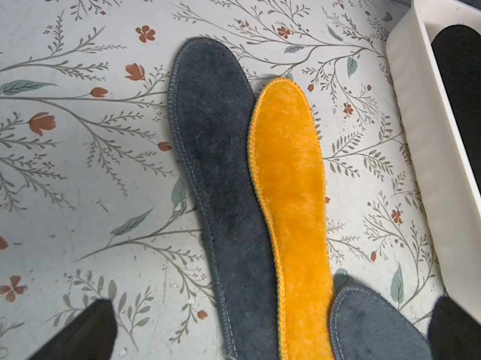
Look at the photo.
Prompt: For someone standing opposite the camera and facing it, is the black insole at (466, 60) to their right or left of the orange-yellow insole at (285, 152)?
Response: Left

Prompt: If you cut the picture in two and binned the half without the black insole at (466, 60), which half, left or right, did you bin?
Response: Left

Prompt: If the picture loses rows of pixels from its top, does the black insole at (466, 60) outlast the orange-yellow insole at (285, 152)?
Response: No

Prompt: Of the statements the orange-yellow insole at (285, 152) is nearer or the black insole at (466, 60) is nearer, regarding closeness to the lens, which one is an error?
Response: The black insole is nearer

